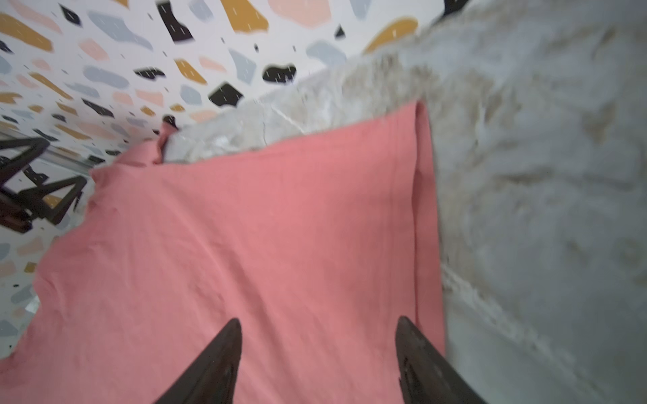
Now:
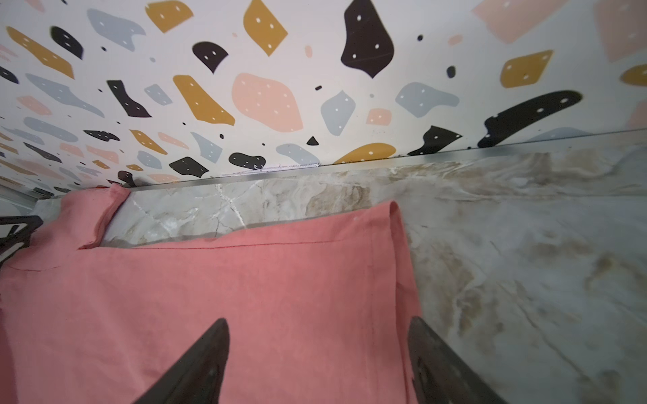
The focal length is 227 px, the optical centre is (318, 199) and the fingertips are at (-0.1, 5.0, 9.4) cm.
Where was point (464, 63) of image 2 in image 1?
out of view
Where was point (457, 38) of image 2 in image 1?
out of view
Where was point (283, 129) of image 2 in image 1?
[313, 23]
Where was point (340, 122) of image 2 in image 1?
[365, 1]
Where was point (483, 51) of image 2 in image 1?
out of view
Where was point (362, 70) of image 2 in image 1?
out of view
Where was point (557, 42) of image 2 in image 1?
out of view
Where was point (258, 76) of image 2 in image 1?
out of view
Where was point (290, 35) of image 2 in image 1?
out of view
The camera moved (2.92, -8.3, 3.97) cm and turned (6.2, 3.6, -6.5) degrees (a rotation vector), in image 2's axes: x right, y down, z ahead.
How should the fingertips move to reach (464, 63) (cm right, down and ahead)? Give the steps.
Match in image 1: out of view, so can't triangulate
Depth ~ 13.5 cm
Right of the camera ~ 8.7 cm
Down from the camera ~ -7.6 cm
From the fingertips = (right, down, depth) - fingertips = (8.7, -7.6, 13.5) - (-0.1, 5.0, 9.4) = (8.8, -12.6, 4.1) cm
Would closing now pinch that exact spot? no
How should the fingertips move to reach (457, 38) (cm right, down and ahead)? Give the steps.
Match in image 1: out of view, so can't triangulate
Depth ~ 12.5 cm
Right of the camera ~ 7.6 cm
Down from the camera ~ -8.3 cm
From the fingertips = (right, down, depth) - fingertips = (7.6, -8.3, 12.5) - (-0.1, 5.0, 9.4) = (7.7, -13.3, 3.1) cm
Would closing now pinch that exact spot? no
